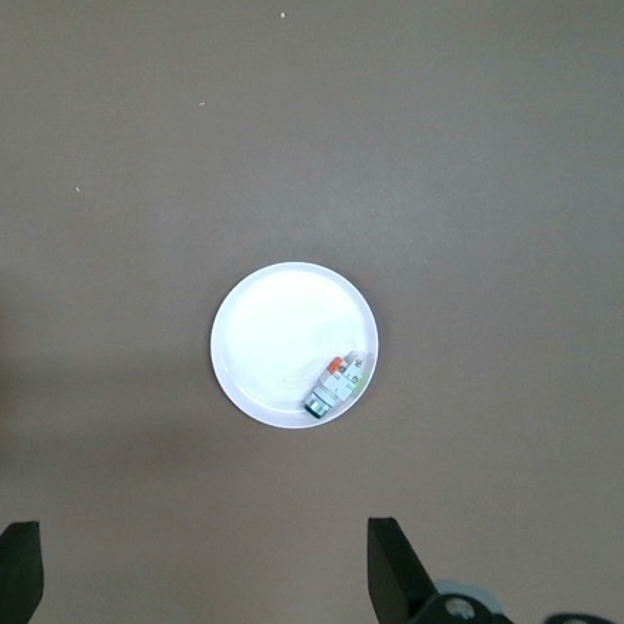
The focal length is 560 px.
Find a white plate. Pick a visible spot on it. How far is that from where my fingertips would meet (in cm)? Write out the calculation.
Where the fingertips would meet: pixel (204, 530), depth ≈ 16.4 cm
White plate: pixel (292, 318), depth ≈ 62.3 cm
Ahead = object depth - fingertip depth = 62.3 - 16.4 = 45.9 cm
Right of the fingertips ≈ 6.9 cm
Down from the fingertips ≈ -7.1 cm
Distance = √(ahead² + right² + down²) = √(45.9² + 6.9² + (-7.1)²) = 47.0 cm
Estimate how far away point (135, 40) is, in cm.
60.3
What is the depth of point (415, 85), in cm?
59.9
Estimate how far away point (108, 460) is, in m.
0.646
